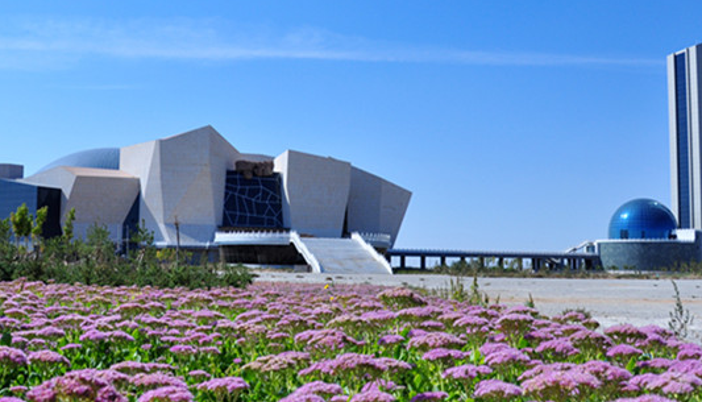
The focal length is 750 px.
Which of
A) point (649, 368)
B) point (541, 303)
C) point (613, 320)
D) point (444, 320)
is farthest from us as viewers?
point (541, 303)

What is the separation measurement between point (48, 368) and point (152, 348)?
1.87 meters

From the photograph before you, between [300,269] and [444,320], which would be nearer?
[444,320]

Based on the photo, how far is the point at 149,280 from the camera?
19640mm

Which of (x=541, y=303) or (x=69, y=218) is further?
(x=69, y=218)

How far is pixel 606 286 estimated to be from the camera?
1354 inches

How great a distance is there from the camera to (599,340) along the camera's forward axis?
676 cm

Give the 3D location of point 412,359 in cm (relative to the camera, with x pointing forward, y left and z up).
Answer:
(724, -59, -151)

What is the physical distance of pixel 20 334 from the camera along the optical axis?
7.05m

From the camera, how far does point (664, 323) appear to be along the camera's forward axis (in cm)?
1450

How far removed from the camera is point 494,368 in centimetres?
578

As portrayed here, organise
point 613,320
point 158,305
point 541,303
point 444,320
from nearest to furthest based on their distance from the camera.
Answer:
point 444,320
point 158,305
point 613,320
point 541,303

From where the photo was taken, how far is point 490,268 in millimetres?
52125

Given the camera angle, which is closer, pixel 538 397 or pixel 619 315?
pixel 538 397

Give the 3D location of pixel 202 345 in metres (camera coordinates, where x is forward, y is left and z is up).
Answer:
(7.32, 1.45, -1.41)

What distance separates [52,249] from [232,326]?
30733mm

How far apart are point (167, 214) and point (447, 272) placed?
37866mm

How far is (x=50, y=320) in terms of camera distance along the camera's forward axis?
8.35m

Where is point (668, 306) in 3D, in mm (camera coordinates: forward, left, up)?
(20351, -8458, -2809)

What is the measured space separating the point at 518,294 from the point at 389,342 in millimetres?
19247

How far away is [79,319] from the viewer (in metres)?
8.35

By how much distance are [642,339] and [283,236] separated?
6708 cm

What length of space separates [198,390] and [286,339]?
1.76 metres
